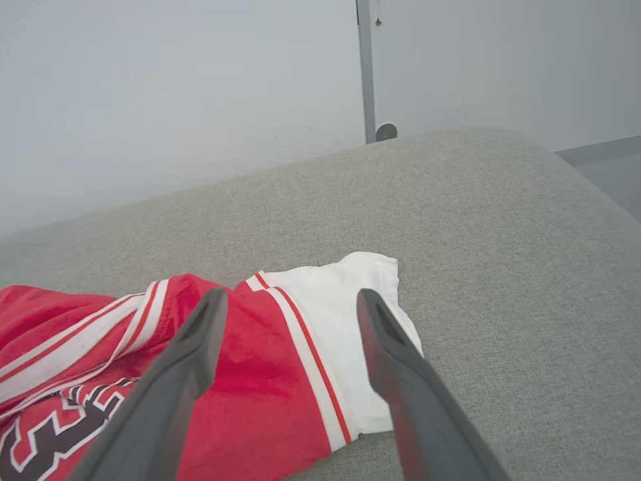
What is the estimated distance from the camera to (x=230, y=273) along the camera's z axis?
0.306 meters

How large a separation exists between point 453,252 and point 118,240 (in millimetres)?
364

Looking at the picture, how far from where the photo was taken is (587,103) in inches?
30.32

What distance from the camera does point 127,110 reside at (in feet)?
1.708

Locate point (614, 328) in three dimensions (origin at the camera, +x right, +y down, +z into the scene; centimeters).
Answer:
(20.4, 6.1, 24.4)

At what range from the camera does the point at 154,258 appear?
33.7 centimetres

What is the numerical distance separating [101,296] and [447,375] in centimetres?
26.8

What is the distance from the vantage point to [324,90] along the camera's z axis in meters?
0.571

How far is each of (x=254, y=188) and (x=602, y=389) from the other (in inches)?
14.38

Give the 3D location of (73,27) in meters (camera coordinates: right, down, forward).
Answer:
(-0.353, -0.306, 0.430)

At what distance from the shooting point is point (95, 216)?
0.436 metres

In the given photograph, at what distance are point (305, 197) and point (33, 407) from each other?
0.963 ft

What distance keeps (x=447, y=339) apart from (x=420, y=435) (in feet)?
0.628

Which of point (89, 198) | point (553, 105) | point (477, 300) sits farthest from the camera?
point (553, 105)

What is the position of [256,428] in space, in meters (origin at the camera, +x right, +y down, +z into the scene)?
(-0.037, 0.110, 0.191)

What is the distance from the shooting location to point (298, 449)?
194 mm

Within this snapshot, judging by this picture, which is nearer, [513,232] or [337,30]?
[513,232]

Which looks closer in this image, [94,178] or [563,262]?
[563,262]

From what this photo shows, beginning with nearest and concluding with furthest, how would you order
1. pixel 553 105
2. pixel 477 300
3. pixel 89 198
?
pixel 477 300 → pixel 89 198 → pixel 553 105

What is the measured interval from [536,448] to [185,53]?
59.9 centimetres

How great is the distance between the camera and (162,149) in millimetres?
577

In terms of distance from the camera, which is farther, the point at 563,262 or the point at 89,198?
the point at 89,198

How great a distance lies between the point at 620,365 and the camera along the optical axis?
0.744 feet
